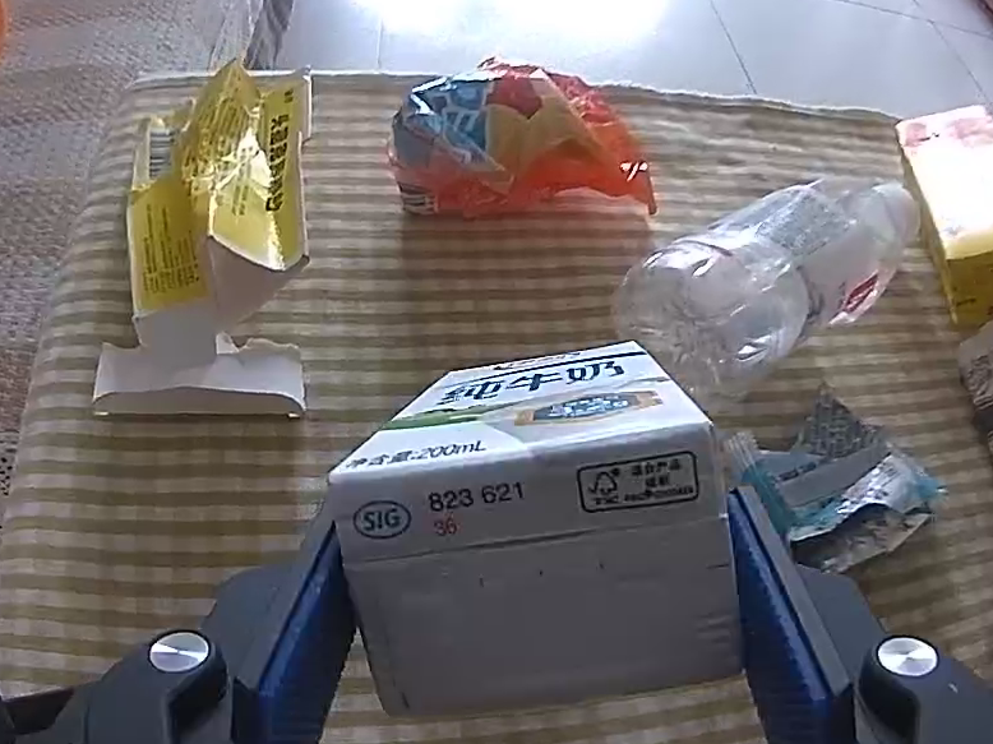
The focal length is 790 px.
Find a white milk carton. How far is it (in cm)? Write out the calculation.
Position in the image: (534, 512)
Edge pixels: (344, 565), (727, 503)
Size in the image = sqrt((727 - 344)^2 + (565 - 503)^2) = 388 px
True size ≈ 4.9 cm
Depth = focal length * true size / size in the image = 790 * 4.9 / 388 = 10.0 cm
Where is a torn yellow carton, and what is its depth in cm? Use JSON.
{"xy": [221, 206], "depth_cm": 24.3}
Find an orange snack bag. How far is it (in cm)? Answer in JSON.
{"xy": [515, 142], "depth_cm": 28.2}
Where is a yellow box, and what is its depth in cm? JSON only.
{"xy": [980, 212], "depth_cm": 30.1}
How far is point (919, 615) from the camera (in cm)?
25.1
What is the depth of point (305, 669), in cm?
8.1
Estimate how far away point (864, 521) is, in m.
0.238
